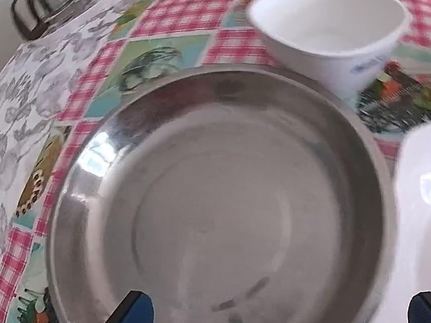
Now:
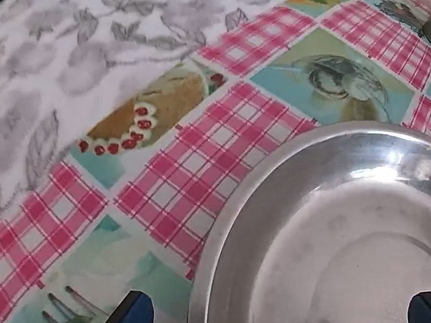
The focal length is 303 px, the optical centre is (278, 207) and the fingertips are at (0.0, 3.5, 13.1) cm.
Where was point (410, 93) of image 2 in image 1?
[206, 37]
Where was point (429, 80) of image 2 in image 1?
[228, 13]
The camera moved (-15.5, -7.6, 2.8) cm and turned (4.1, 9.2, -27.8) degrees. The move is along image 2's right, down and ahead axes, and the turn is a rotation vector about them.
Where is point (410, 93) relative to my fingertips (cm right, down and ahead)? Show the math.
Match in image 1: (206, 37)
Lens distortion: too large to triangulate
Estimated depth ≈ 24.9 cm
Right of the camera ≈ 12.3 cm
Down from the camera ≈ -10.7 cm
From the fingertips = (right, down, depth) − fingertips = (12.3, -10.7, 24.9) − (0.0, 3.5, 13.1) = (12.3, -14.2, 11.8) cm
Between the fingers? no
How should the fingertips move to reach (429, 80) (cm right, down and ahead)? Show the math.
Match in image 1: (228, 13)
Lens distortion: too large to triangulate
Estimated depth ≈ 26.7 cm
Right of the camera ≈ 15.7 cm
Down from the camera ≈ -13.3 cm
From the fingertips = (right, down, depth) − fingertips = (15.7, -13.3, 26.7) − (0.0, 3.5, 13.1) = (15.7, -16.8, 13.6) cm
Between the fingers? no
